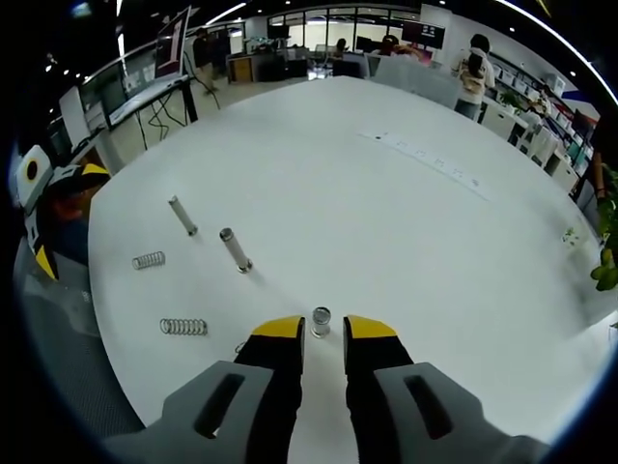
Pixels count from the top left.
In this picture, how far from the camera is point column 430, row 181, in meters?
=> 0.302 meters
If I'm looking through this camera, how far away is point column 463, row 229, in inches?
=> 9.4 inches
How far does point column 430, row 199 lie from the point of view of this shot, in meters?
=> 0.274 meters
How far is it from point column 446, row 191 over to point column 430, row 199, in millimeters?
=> 50 millimeters
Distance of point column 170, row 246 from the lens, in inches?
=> 8.6 inches
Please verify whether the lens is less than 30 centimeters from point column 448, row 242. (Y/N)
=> Y
